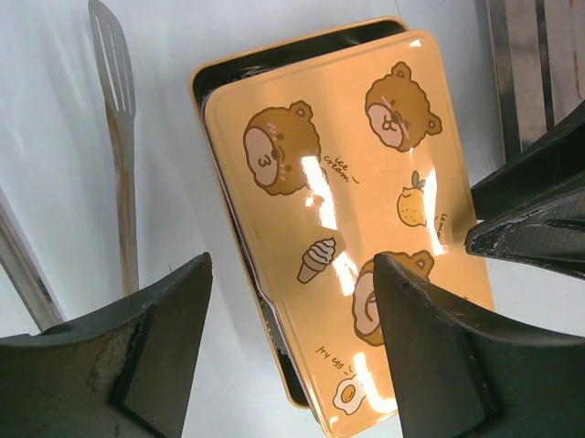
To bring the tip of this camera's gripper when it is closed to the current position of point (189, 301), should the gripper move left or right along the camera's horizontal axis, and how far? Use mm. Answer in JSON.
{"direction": "left", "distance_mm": 34}

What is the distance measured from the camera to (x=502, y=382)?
5.7 cm

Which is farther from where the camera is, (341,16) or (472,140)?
(472,140)

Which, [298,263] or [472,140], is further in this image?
[472,140]

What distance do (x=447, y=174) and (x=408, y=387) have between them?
117 mm

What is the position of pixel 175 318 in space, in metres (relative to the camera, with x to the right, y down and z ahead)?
(-0.036, 0.029, 0.107)

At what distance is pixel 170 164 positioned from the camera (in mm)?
218

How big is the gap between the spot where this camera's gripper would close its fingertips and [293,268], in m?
0.028

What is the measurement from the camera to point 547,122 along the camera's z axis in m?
0.241

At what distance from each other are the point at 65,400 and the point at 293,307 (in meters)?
0.126

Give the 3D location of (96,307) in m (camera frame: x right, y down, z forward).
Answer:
(-0.126, 0.054, 0.224)

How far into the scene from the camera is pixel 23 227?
0.212m

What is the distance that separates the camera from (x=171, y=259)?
0.225 m

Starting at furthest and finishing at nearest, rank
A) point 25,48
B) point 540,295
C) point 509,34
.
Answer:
1. point 540,295
2. point 509,34
3. point 25,48

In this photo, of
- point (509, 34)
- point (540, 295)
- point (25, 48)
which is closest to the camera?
point (25, 48)

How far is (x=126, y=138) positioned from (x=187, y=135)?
3.6 centimetres

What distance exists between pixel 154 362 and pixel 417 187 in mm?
144

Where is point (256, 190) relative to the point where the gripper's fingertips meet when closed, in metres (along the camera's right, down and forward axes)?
(-0.017, -0.033, 0.020)

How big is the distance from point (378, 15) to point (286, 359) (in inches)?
8.48

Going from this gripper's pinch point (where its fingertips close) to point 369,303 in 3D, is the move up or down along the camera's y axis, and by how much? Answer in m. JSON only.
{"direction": "down", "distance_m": 0.025}

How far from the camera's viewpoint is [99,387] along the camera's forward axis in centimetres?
6.6

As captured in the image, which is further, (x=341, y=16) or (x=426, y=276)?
(x=341, y=16)

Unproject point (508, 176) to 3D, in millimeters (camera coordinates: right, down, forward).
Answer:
(117, -25, 195)

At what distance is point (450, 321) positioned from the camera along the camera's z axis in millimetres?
79

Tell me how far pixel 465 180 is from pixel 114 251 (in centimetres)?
20.8

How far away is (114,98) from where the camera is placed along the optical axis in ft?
0.685

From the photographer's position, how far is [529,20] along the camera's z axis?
0.757ft
